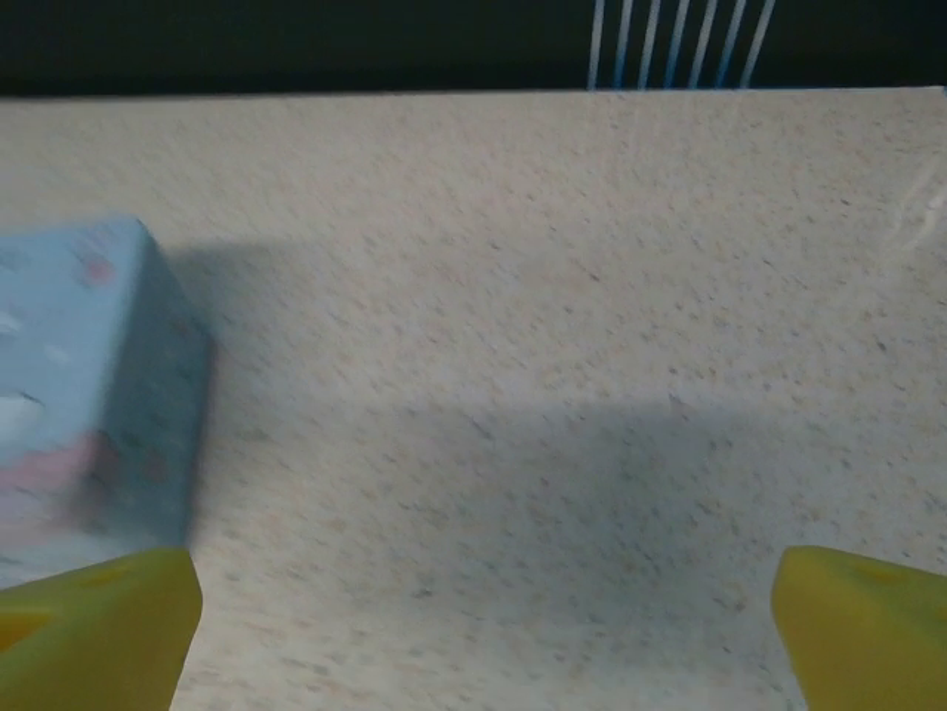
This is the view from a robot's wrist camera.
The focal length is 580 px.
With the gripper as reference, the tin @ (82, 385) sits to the left.
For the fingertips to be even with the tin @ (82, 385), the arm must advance 0.09 m.
